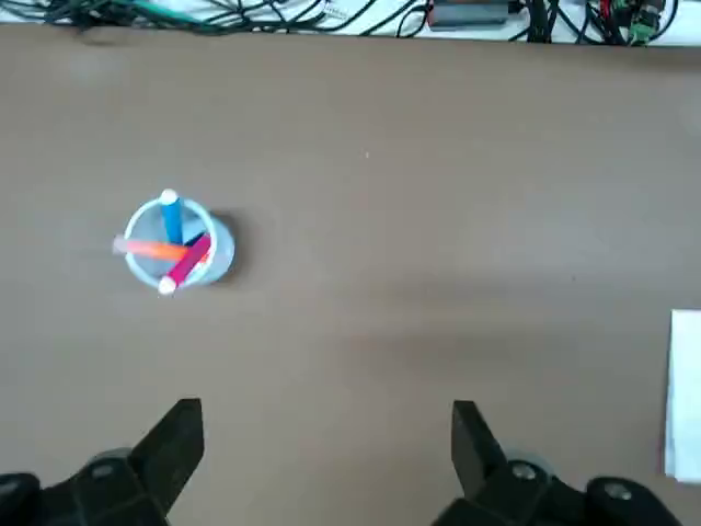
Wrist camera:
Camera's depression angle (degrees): 87
